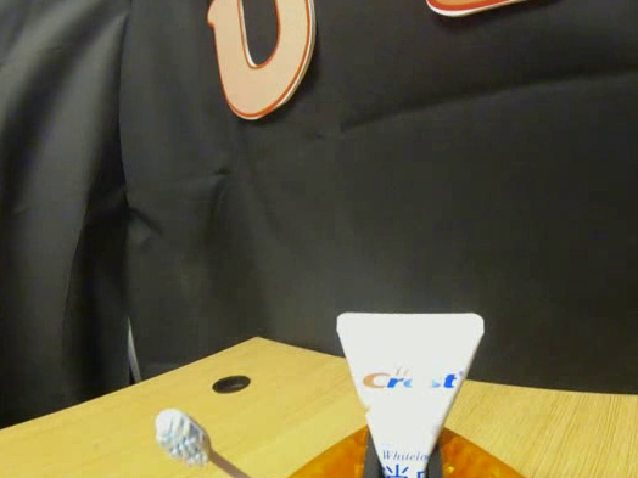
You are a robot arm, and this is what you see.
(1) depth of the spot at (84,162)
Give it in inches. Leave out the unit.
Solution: 26.3
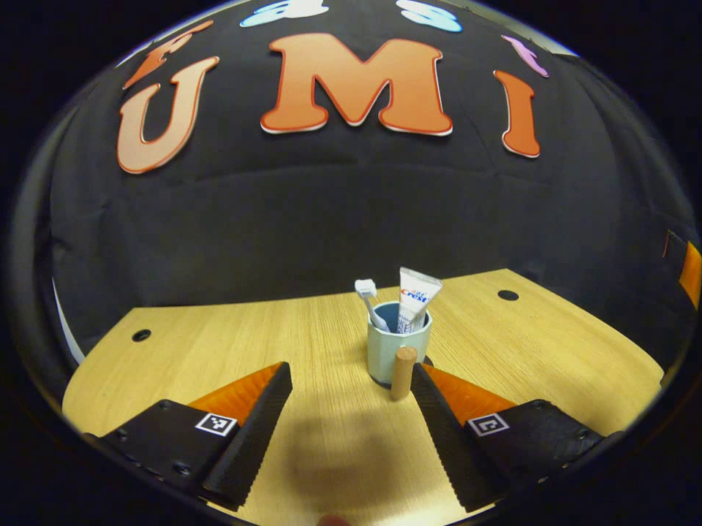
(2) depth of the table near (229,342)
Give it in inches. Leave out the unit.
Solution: 13.9
